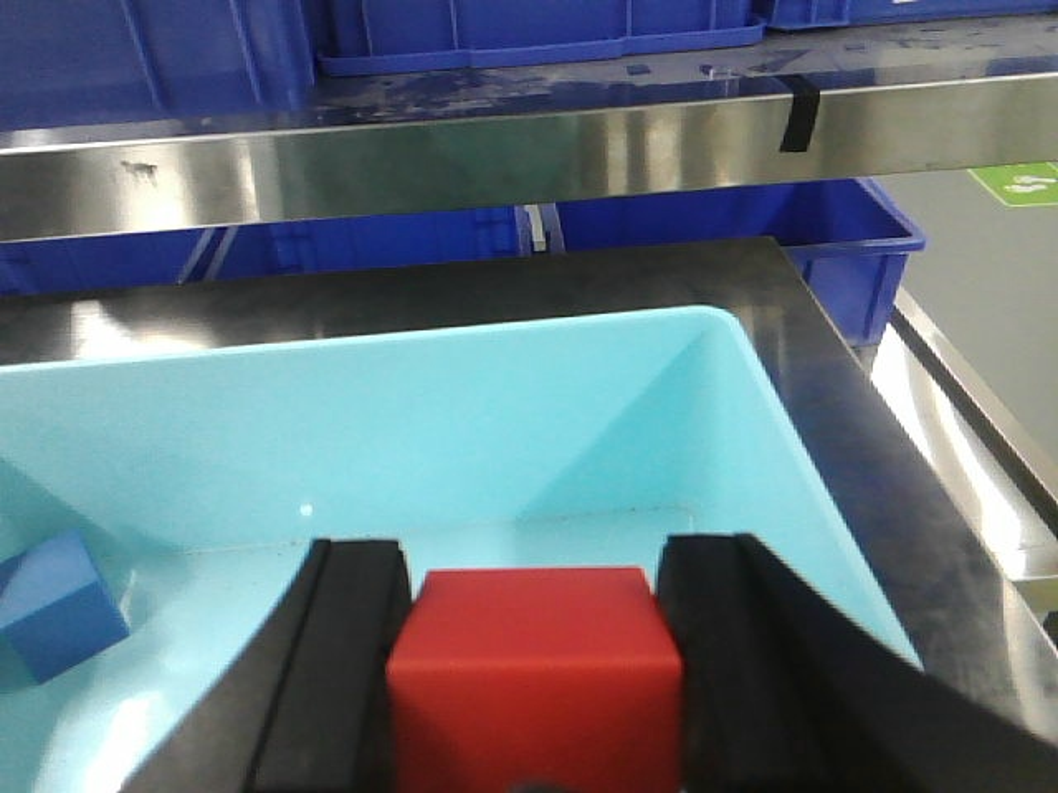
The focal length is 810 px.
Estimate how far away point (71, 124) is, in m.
0.547
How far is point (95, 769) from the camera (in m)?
0.285
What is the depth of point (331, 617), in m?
0.092
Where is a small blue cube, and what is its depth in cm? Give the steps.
Position in the image: (60, 618)
Opposite edges: (24, 553), (81, 662)
Size in pixels = sqrt((81 - 24)^2 + (662 - 553)^2) = 123 px
Actual size ≈ 4.7 cm
Distance from the camera = focal length * actual size / size in pixels = 810 * 4.7 / 123 = 31.0 cm
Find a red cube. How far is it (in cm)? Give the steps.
Position in the image: (531, 676)
Opposite edges: (389, 680), (680, 680)
Size in pixels = 680 - 389 = 291 px
Actual size ≈ 3.2 cm
Distance from the camera = focal length * actual size / size in pixels = 810 * 3.2 / 291 = 8.9 cm
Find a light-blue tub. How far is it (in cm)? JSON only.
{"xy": [552, 441], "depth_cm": 34.8}
